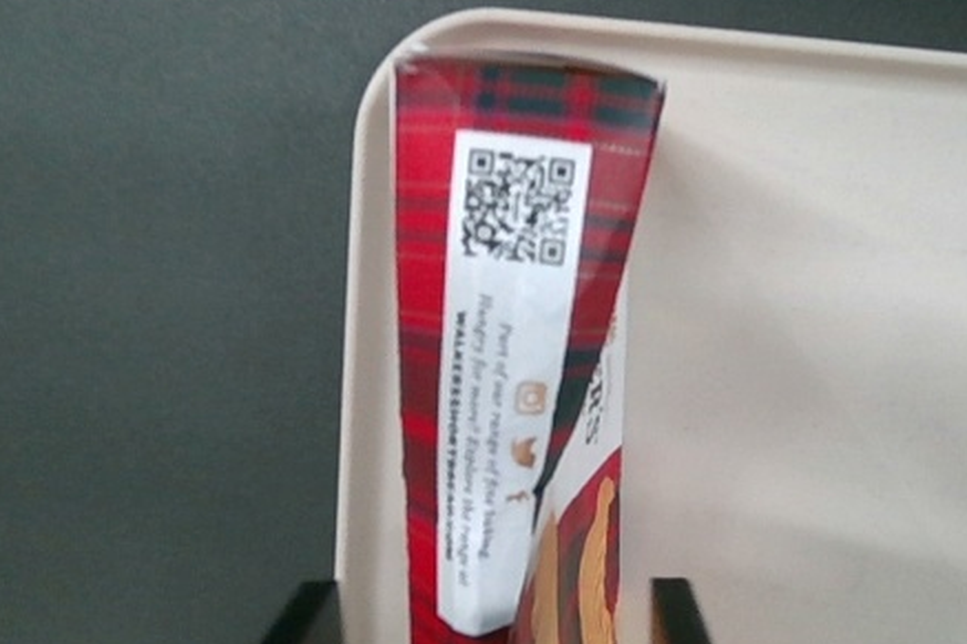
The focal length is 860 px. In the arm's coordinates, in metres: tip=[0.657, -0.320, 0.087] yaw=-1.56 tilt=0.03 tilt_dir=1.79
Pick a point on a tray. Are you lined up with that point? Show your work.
Tray: at (939, 452)
Going straight down, the gripper lands at: (487, 607)
Gap right in the picture ≈ 0.118 m
Gap up in the picture ≈ 0.004 m
Picture right, in the arm's axes = (cos(yaw), sin(yaw)) = (cos(-1.56), sin(-1.56)) = (0.011, -1.000)
Picture up, in the arm's axes = (-sin(yaw), cos(yaw)) = (1.000, 0.011)
Move = gap right × picture right + gap up × picture up = 0.118 × (0.011, -1.000) + 0.004 × (1.000, 0.011) = (0.005, -0.118) m
New position = tip + move = (0.657, -0.320) + (0.005, -0.118) = (0.662, -0.438) m
Length of the move = √(0.005² + (-0.118)²) = 0.118 m
Lined up (within 0.02 m)? 0.118 ≥ 0.02, so no
